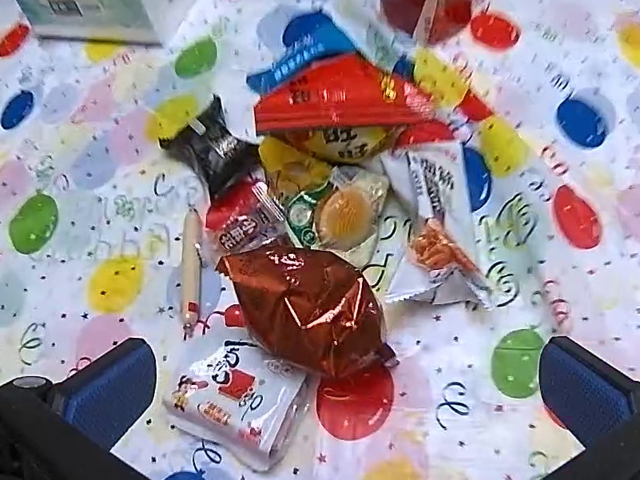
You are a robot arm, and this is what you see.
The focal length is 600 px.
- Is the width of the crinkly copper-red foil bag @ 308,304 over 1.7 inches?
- Yep
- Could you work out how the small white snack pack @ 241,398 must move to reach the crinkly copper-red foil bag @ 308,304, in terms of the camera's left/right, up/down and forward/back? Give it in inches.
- Right: 1.5 inches; up: 2.2 inches; back: 0.9 inches
